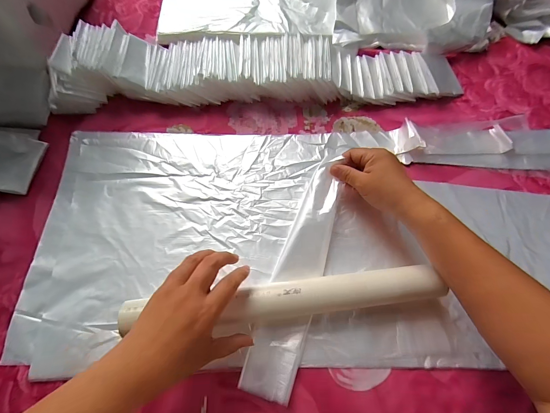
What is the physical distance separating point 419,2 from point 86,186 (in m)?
0.651

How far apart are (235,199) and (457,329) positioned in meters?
0.315

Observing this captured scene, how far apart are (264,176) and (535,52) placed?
1.755 ft

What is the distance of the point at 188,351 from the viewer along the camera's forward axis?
9.10 inches

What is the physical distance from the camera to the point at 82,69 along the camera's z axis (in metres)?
0.389

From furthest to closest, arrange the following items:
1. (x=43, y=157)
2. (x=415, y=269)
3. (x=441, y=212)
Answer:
1. (x=43, y=157)
2. (x=415, y=269)
3. (x=441, y=212)

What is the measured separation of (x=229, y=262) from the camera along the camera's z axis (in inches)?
10.85

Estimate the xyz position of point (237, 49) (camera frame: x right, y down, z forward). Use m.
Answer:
(-0.058, -0.245, 0.420)

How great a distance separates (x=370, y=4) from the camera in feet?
1.650

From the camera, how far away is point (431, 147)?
0.397 metres

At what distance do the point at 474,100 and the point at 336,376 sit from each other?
46.9cm

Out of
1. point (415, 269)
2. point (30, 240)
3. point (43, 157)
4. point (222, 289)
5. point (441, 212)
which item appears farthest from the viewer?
point (43, 157)

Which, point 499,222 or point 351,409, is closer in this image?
point 351,409

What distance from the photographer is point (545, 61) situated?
467mm

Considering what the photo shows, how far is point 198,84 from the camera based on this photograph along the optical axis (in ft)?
1.324

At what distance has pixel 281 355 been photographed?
0.298 metres

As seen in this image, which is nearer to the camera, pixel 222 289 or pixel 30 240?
pixel 222 289

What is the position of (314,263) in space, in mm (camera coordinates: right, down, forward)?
(50, 71, 338)

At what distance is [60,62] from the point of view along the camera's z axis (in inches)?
15.03

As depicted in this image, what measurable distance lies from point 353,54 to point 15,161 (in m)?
0.530

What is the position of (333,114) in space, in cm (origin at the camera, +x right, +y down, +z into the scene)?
(9.4, -14.9, 43.3)

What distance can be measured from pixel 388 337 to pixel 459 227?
0.480 feet

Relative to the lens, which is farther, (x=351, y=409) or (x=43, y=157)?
(x=43, y=157)
